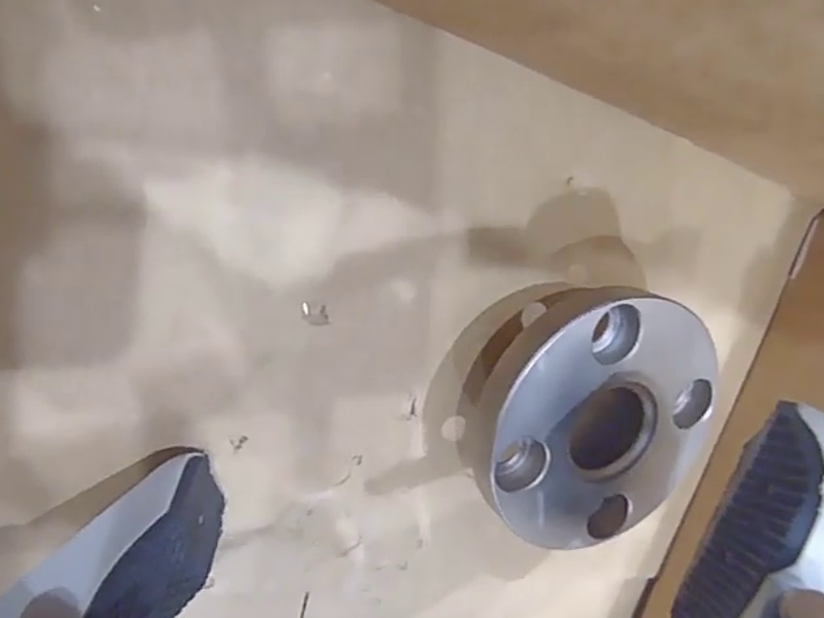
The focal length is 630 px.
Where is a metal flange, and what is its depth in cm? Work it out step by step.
Position in the image: (608, 437)
Edges: (529, 541), (652, 295)
Apparent span = √((652 - 529)² + (541 - 295)²) = 275 px
Physical span ≈ 5.7 cm
Distance from the camera = focal length × physical span / apparent span = 630 × 5.7 / 275 = 13.1 cm
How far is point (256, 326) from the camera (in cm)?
11.6
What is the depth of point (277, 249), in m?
0.11
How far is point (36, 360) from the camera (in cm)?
10.3
